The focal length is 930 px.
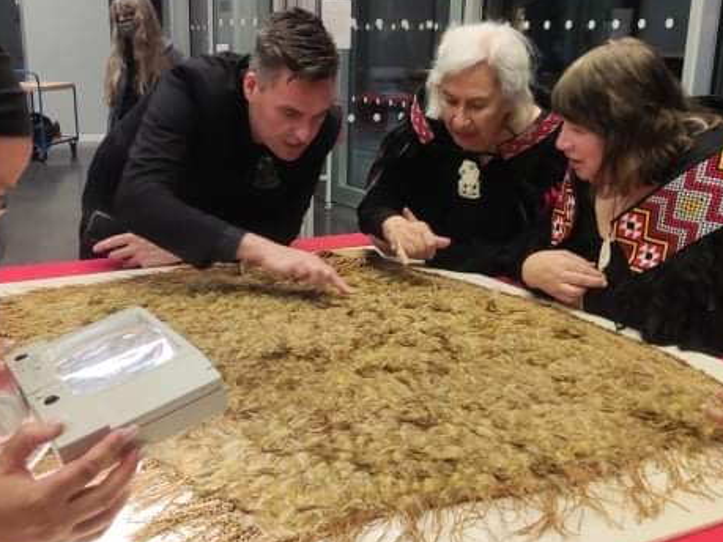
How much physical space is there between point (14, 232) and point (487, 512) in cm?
411

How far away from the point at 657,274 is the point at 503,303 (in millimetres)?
251

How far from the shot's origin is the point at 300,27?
1.68m

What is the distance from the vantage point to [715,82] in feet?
10.1

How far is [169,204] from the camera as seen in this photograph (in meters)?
1.71

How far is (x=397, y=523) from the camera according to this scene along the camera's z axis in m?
0.86

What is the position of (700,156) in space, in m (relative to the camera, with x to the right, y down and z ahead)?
(0.54, -0.18, 1.51)

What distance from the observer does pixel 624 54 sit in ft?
5.04

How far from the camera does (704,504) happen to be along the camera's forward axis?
95 centimetres

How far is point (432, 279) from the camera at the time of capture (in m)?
1.74

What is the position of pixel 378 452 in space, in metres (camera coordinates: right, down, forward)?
(0.02, 0.19, 0.98)

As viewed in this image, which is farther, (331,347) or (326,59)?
(326,59)

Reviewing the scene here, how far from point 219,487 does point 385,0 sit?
4.20m

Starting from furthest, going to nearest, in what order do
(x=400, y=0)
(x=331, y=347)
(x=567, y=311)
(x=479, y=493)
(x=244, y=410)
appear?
(x=400, y=0) > (x=567, y=311) > (x=331, y=347) > (x=244, y=410) > (x=479, y=493)

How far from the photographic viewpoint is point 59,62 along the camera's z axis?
7.59 meters

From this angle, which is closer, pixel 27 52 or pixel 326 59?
pixel 326 59

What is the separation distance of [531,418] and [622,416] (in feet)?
0.38

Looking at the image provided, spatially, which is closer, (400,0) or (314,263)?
(314,263)

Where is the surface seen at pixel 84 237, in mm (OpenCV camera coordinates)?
(-611, -74, 2037)

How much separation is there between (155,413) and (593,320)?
3.18 ft

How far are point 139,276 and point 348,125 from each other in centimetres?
331

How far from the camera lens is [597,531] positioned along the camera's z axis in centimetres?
88

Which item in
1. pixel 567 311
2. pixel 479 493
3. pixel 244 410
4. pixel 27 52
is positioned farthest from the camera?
pixel 27 52
